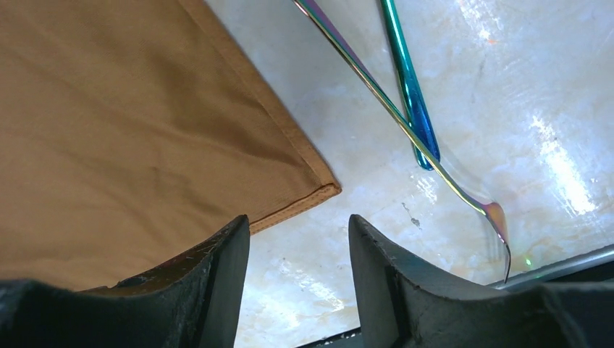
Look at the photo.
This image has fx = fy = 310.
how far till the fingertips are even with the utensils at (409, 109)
About 3.7 cm.
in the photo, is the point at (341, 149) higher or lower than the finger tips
Higher.
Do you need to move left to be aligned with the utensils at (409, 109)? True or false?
false
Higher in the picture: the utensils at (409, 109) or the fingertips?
The utensils at (409, 109).
